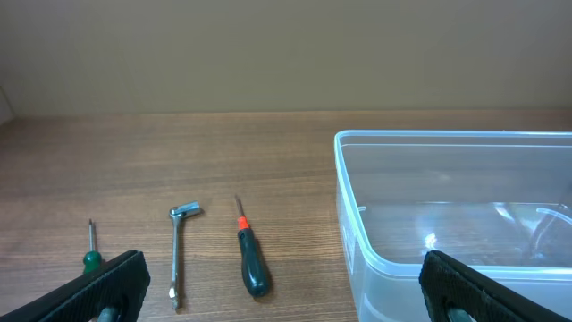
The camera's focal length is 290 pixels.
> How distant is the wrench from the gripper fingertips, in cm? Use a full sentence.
The gap between the jaw tips and the wrench is about 28.2 cm.
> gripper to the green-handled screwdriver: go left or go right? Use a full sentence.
Relative to the gripper, the green-handled screwdriver is on the left.
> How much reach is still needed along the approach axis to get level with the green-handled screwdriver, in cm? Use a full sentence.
Moving straight along its axis, the tool tip reaches the level of the green-handled screwdriver after 14.2 cm.
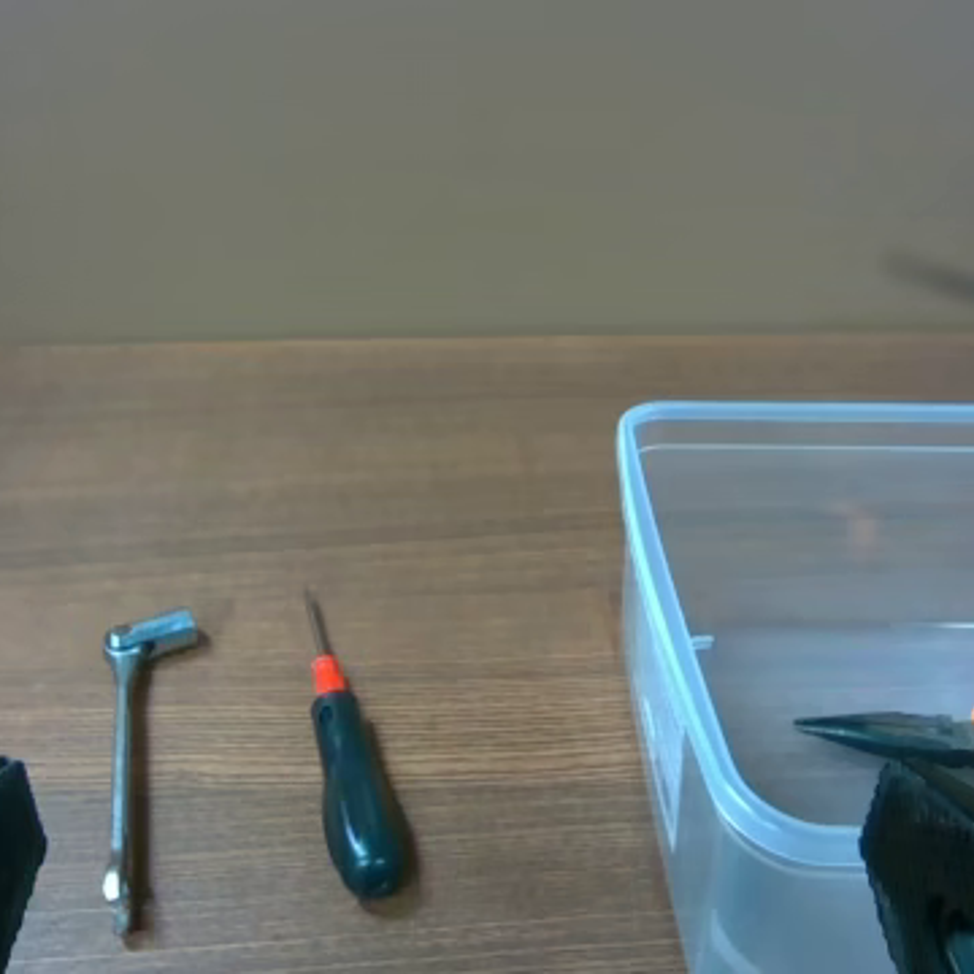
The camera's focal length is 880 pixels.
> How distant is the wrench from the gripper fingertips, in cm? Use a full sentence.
The gap between the jaw tips and the wrench is about 28.1 cm.
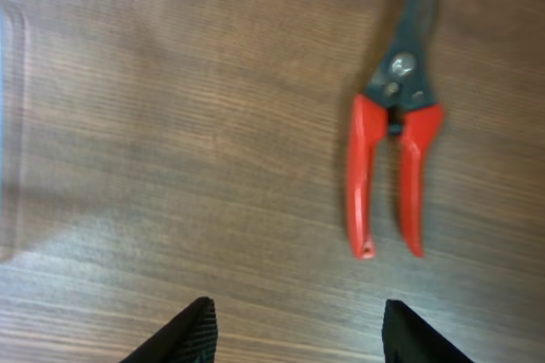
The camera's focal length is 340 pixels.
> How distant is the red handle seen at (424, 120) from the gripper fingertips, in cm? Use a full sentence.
The gap between the jaw tips and the red handle seen at (424, 120) is about 14.0 cm.
